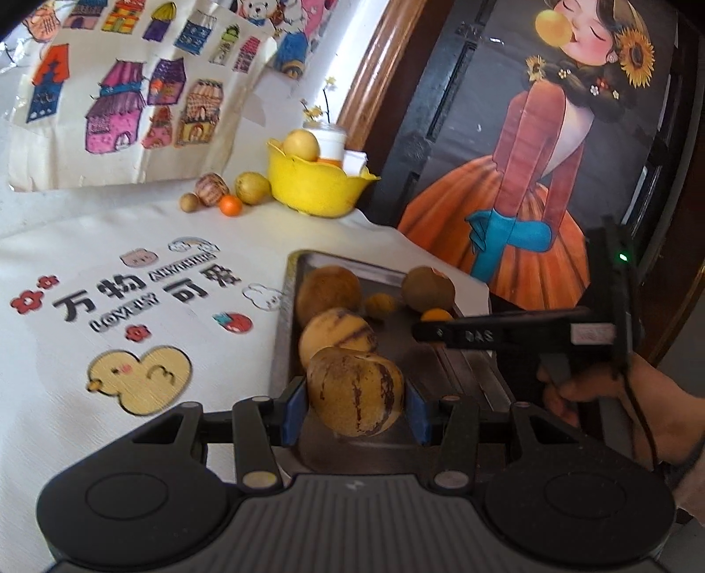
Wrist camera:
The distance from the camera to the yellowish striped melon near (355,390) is 13.3 centimeters.
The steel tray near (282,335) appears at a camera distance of 23.3 centimeters.
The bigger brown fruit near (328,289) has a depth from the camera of 25.4 centimeters.
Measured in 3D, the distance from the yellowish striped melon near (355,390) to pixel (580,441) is 9.0 centimeters.
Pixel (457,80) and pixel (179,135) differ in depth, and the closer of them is pixel (179,135).
